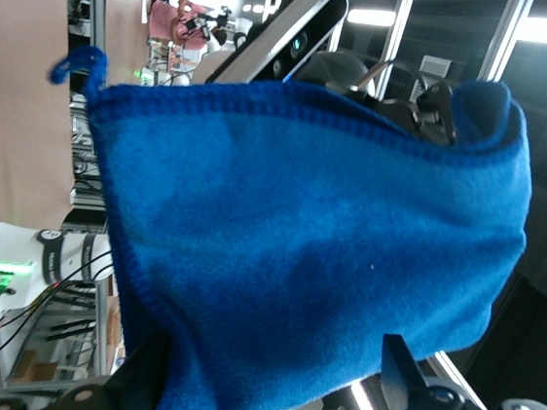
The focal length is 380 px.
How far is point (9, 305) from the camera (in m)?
0.83
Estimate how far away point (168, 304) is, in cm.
14.0
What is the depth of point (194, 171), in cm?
13.5
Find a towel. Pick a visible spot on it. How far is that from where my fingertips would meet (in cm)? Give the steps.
Where the fingertips would meet: pixel (276, 358), depth ~ 16.4 cm
Towel: pixel (289, 230), depth ~ 15.0 cm
Ahead = object depth - fingertip depth = 15.0 - 16.4 = -1.4 cm
Right of the fingertips ~ 0.6 cm
Down from the fingertips ~ -5.6 cm
Distance = sqrt(ahead**2 + right**2 + down**2) = sqrt((-1.4)**2 + 0.6**2 + (-5.6)**2) = 5.8 cm
